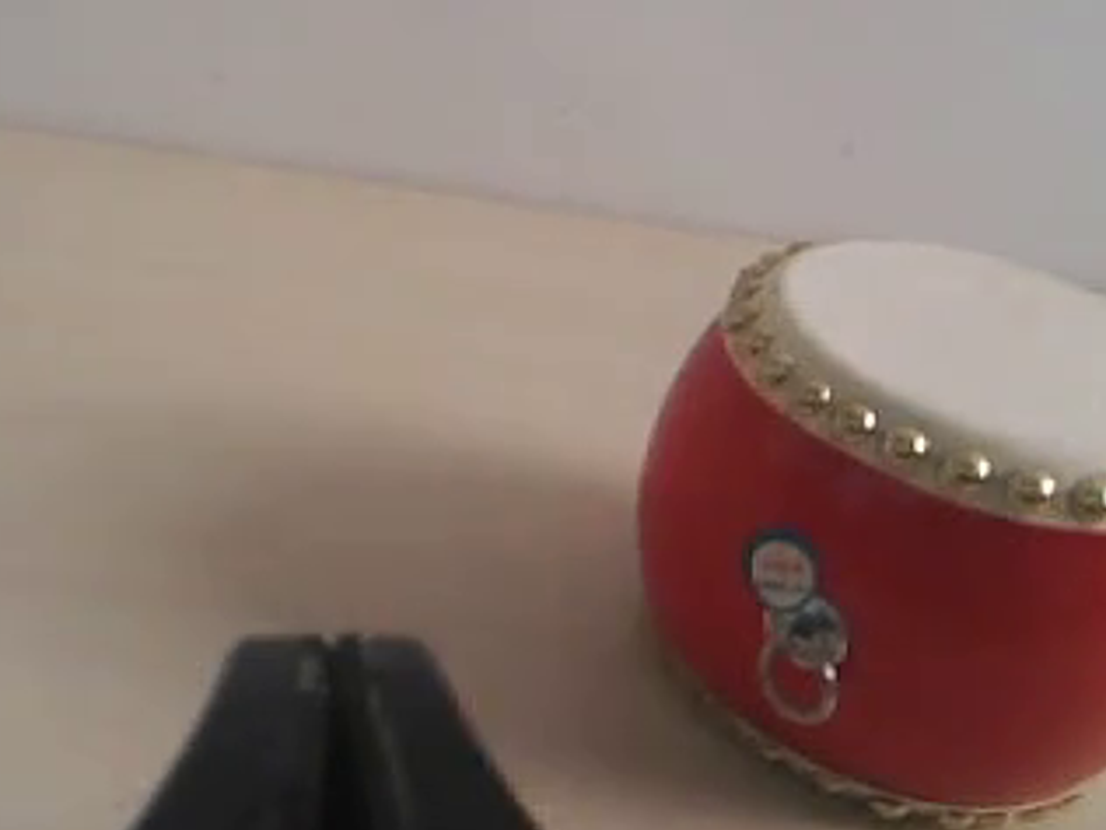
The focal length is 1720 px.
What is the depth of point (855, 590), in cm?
38.0
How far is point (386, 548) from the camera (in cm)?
48.0
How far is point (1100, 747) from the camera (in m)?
0.396
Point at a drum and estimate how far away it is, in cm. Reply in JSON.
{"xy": [946, 488], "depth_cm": 36.8}
